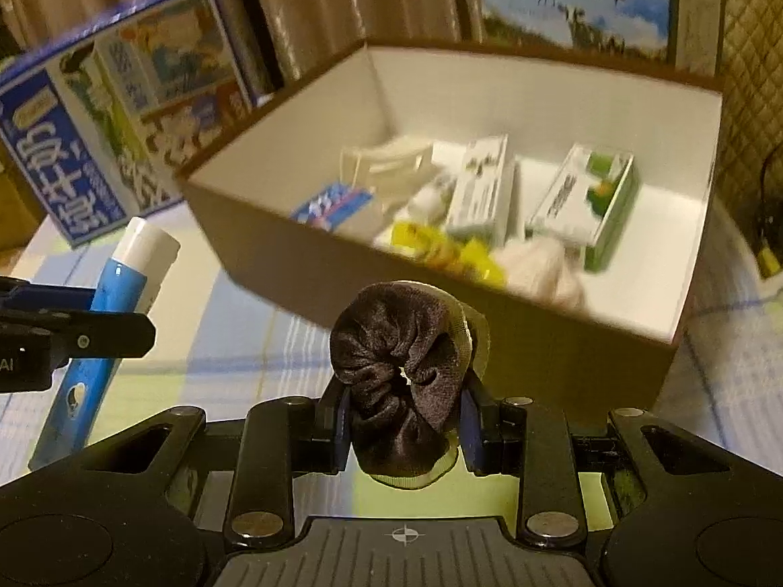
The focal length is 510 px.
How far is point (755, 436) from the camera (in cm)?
23.8
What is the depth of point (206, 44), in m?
0.431
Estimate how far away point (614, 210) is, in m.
0.367
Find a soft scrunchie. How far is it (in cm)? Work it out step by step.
Pixel: (399, 344)
Endpoints: (380, 479), (410, 282)
Span in pixels = √((410 - 380)² + (479 - 282)²) = 199 px
Real span ≈ 5.2 cm
Depth = focal length × real span / span in pixels = 510 × 5.2 / 199 = 13.3 cm
